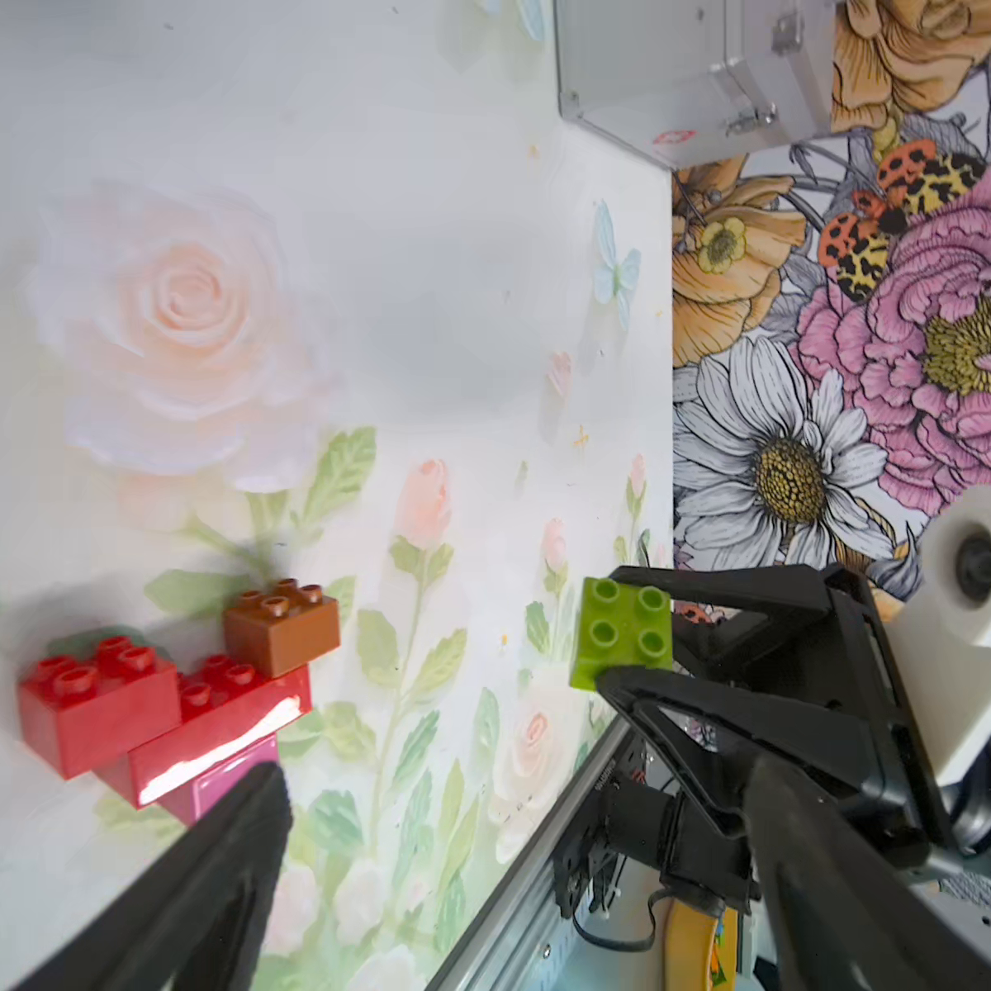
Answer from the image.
If a robot that mixes up left and right were told to grab the one on the left in this view, which of the orange-brown brick at (x=284, y=624) or the lime-green lego brick at (x=625, y=614) would it grab?
A) the orange-brown brick B) the lime-green lego brick
B

Would moving the gripper rightward in the image take it from the orange-brown brick at (x=284, y=624) toward the lime-green lego brick at (x=625, y=614)?
A) yes B) no
A

